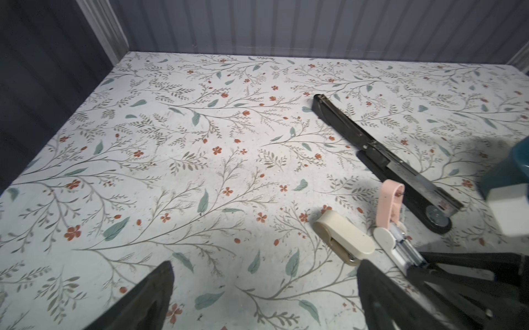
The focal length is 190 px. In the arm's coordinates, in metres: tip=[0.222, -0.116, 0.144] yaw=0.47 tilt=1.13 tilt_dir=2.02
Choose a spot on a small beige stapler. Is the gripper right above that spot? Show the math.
Small beige stapler: at (343, 237)
Going straight down, the gripper lands at: (258, 298)
Offset right in the image ≈ 0.094 m
Offset up in the image ≈ 0.050 m
Image right, in the arm's axes = (cos(yaw), sin(yaw)) = (cos(0.47), sin(0.47)) = (0.892, 0.453)
Image up, in the arm's axes = (-sin(yaw), cos(yaw)) = (-0.453, 0.892)
Move = offset right × image right + offset up × image up = 0.094 × (0.892, 0.453) + 0.050 × (-0.453, 0.892) = (0.061, 0.087) m
Goal = tip + move = (0.222, -0.116) + (0.061, 0.087) = (0.283, -0.029) m
Length of the move = √(0.061² + 0.087²) = 0.106 m
Lined up (within 0.02 m)? 0.106 ≥ 0.02, so no
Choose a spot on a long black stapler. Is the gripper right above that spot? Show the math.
Long black stapler: at (372, 151)
Going straight down, the gripper lands at: (258, 298)
Offset right in the image ≈ 0.182 m
Offset up in the image ≈ 0.181 m
Image right, in the arm's axes = (cos(yaw), sin(yaw)) = (cos(0.47), sin(0.47)) = (0.892, 0.453)
Image up, in the arm's axes = (-sin(yaw), cos(yaw)) = (-0.453, 0.892)
Move = offset right × image right + offset up × image up = 0.182 × (0.892, 0.453) + 0.181 × (-0.453, 0.892) = (0.080, 0.244) m
Goal = tip + move = (0.222, -0.116) + (0.080, 0.244) = (0.302, 0.128) m
Length of the move = √(0.080² + 0.244²) = 0.257 m
Lined up (within 0.02 m)? 0.257 ≥ 0.02, so no
